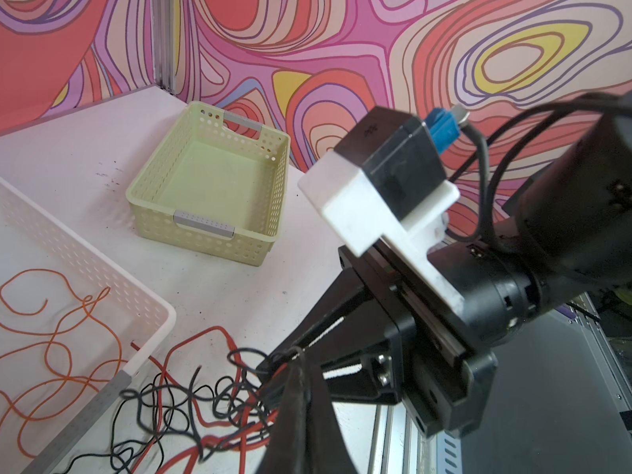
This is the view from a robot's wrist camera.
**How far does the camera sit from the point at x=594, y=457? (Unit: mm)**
Approximately 473 mm.

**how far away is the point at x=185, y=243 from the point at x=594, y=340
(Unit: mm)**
Approximately 960 mm.

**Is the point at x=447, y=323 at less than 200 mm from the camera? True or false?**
True.

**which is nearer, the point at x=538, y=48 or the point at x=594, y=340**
The point at x=538, y=48.

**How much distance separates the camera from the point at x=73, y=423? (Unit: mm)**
Approximately 195 mm.

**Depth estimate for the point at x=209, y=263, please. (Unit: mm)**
Approximately 411 mm.

